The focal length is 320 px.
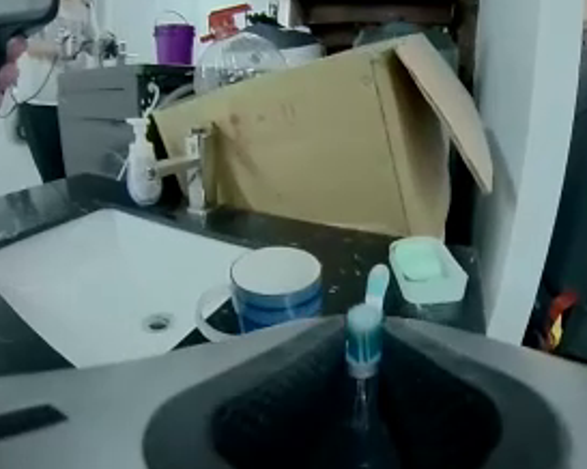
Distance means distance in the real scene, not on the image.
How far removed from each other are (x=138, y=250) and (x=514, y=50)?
0.97 m

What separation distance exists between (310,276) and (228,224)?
36.4 centimetres

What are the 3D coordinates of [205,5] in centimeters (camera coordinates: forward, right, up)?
(293.9, -104.7, 234.0)

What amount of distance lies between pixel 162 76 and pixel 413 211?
0.83 m

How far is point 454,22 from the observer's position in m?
1.81

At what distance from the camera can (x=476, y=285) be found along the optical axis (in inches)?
15.31

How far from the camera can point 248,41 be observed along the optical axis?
73.4cm

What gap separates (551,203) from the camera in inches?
21.84

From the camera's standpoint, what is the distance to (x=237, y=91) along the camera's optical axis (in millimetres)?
535

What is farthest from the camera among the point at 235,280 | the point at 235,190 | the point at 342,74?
the point at 235,190

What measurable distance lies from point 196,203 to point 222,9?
0.45 meters

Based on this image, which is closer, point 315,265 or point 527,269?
point 315,265

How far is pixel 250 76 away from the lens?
73.3cm

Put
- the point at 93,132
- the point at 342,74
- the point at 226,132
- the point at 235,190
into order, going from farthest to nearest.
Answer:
the point at 93,132 → the point at 235,190 → the point at 226,132 → the point at 342,74

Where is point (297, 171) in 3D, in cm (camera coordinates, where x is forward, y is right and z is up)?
(55.6, 0.6, 10.8)

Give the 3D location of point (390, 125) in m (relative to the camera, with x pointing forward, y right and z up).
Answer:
(0.430, 0.136, 0.154)

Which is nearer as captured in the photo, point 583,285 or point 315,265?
point 315,265

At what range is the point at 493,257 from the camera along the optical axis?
2.641ft

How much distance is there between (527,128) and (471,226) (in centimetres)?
88.1

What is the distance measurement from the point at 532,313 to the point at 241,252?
87.7 cm

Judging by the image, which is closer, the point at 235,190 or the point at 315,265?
the point at 315,265

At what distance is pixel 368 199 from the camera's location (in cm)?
52.0

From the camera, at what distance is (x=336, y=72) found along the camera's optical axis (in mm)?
420
